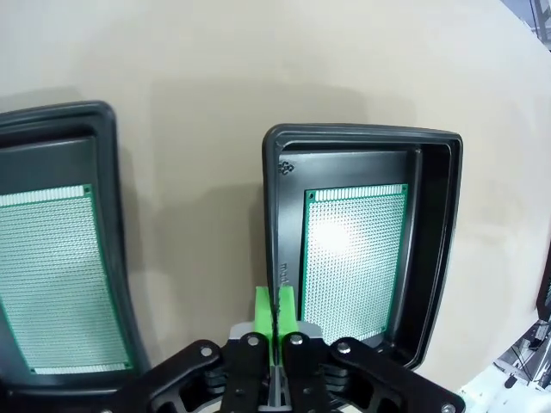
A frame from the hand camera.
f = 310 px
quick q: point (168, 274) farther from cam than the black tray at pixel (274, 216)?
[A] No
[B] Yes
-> B
